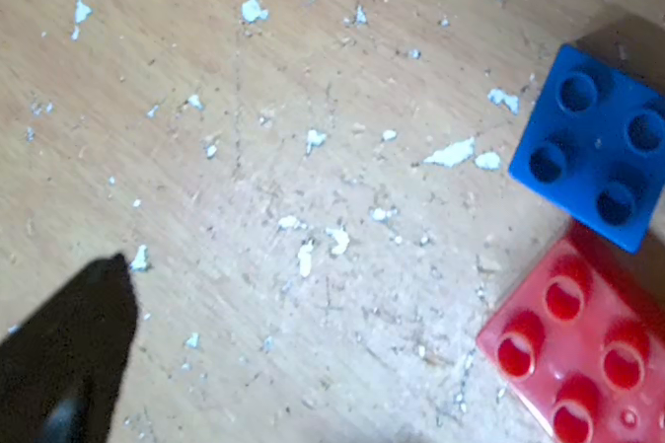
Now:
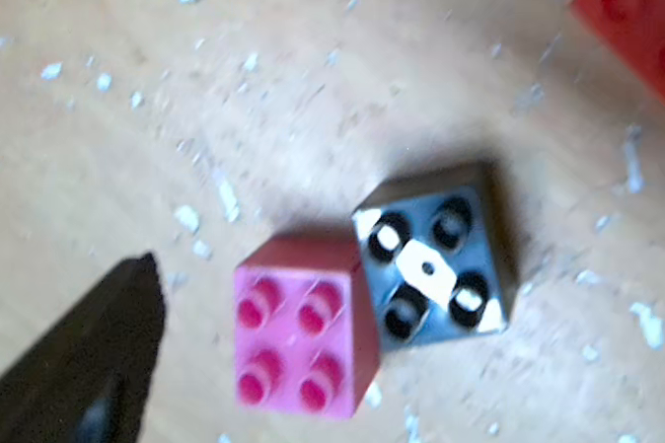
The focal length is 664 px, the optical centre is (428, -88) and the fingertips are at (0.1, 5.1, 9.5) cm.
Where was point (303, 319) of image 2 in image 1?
out of view
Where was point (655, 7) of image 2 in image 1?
[550, 359]
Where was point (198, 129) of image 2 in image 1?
[144, 406]
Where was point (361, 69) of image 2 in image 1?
[294, 359]
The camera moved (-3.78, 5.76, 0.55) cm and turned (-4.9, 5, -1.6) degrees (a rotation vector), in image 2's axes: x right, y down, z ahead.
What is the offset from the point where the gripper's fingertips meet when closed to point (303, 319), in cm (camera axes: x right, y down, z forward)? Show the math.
Match in image 1: out of view, so can't triangulate
Depth by eye ≈ 15.9 cm
Right of the camera ≈ -3.0 cm
Down from the camera ≈ 9.1 cm
From the fingertips = (right, down, depth) - fingertips = (-3.0, 9.1, 15.9) - (0.1, 5.1, 9.5) = (-3.1, 4.0, 6.4) cm
Between the fingers? no
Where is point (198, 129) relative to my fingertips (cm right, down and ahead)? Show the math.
Match in image 1: (144, 406)
Lens distortion: small, but non-square pixels can throw off triangulation
Depth by eye ≈ 19.4 cm
Right of the camera ≈ -6.7 cm
Down from the camera ≈ 5.9 cm
From the fingertips = (right, down, depth) - fingertips = (-6.7, 5.9, 19.4) - (0.1, 5.1, 9.5) = (-6.8, 0.8, 9.9) cm
Between the fingers? no
